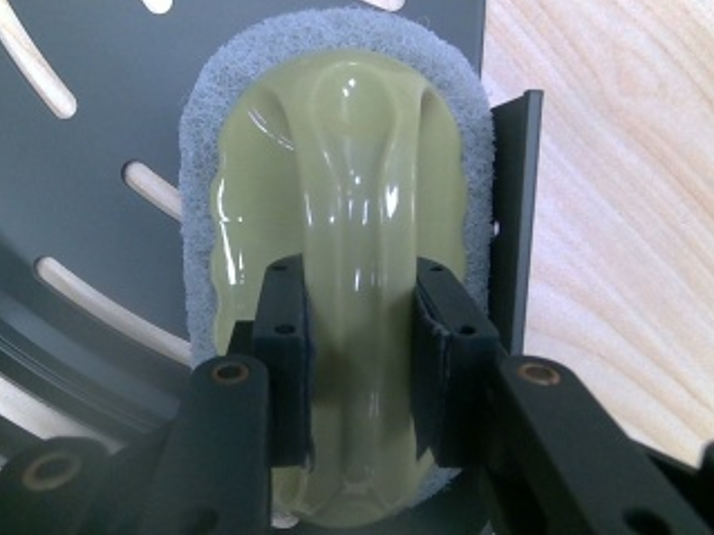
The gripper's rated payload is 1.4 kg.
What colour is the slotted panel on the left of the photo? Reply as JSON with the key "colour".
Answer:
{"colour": "dark grey"}
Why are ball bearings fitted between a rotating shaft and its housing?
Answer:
They reduce friction so the shaft can turn smoothly while being supported.
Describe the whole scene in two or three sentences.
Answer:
A dark gripper is holding the glossy green handle of a scrubbing pad with a blue-grey fibrous base. The pad is over a dark grey slotted panel, and a light wood-grain surface is visible on the right.
Compare the depth of point [683, 193] and point [336, 426]. Which is farther?
Answer:
point [683, 193]
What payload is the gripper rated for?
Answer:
1.4 kg
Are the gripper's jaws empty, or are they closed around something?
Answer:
Closed around something
does point [209, 186] sit closer to the lens than the pale green plastic handle at [359, 209] does
Answer:
no
Is it point [493, 280] or point [160, 227] that's farther from the camera?
Answer:
point [160, 227]
